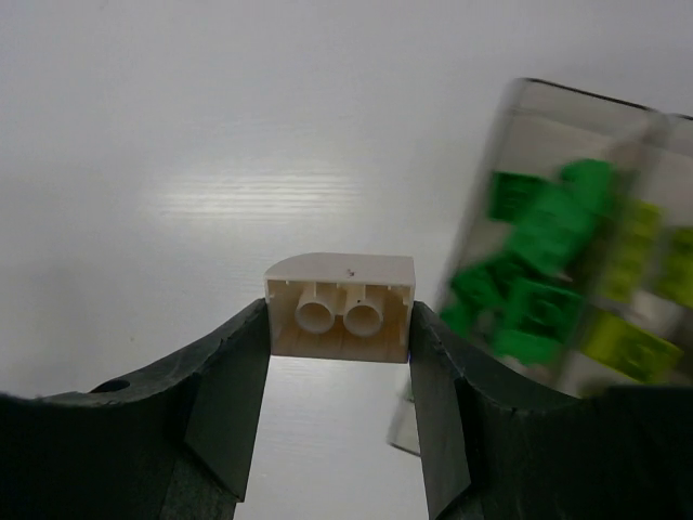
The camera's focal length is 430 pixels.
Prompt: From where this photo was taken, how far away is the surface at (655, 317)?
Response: I'd estimate 27.6 centimetres.

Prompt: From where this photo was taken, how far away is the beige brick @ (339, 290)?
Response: I'd estimate 13.7 centimetres.

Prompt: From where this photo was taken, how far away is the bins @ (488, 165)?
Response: I'd estimate 28.7 centimetres.

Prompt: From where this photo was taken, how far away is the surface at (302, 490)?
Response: I'd estimate 33.5 centimetres.

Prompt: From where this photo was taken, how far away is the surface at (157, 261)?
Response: I'd estimate 33.4 centimetres.

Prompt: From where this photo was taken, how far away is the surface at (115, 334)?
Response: I'd estimate 34.8 centimetres.

